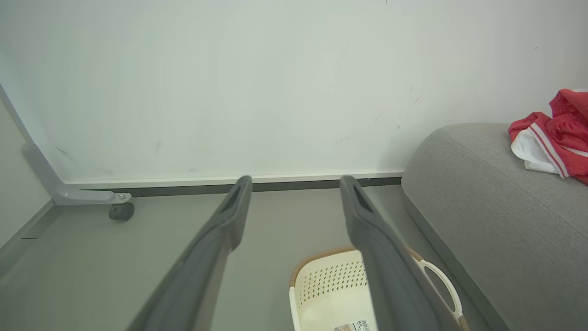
Operator: between point (129, 148) and point (535, 170) which is further from camera
(A) point (129, 148)
(B) point (535, 170)
Robot: A
Operator: What's the depth of point (476, 31) in this frame?
(A) 15.7 in
(B) 23.6 in
Robot: B
Operator: What's the distance between point (129, 148) and point (456, 65)?
(A) 39.8 in
(B) 24.5 in
Robot: A
Operator: Checking: how far is point (403, 77) from my camera right now?
(A) 44.3 in
(B) 14.7 in
(C) 25.5 in
Robot: C
Operator: Please compute the straight-line distance between point (403, 77) and point (476, 31).
(A) 3.4 in
(B) 9.3 in
(C) 15.4 in
(D) 5.6 in
Robot: B
Operator: Quick check: how far is point (535, 170) from point (137, 232)?
(A) 21.5 in
(B) 69.3 in
(C) 38.6 in
(D) 124.7 in
Robot: C
Operator: Estimate the distance between the camera and point (303, 154).
(A) 13.3 in
(B) 29.2 in
(C) 19.7 in
(D) 8.9 in
Robot: B
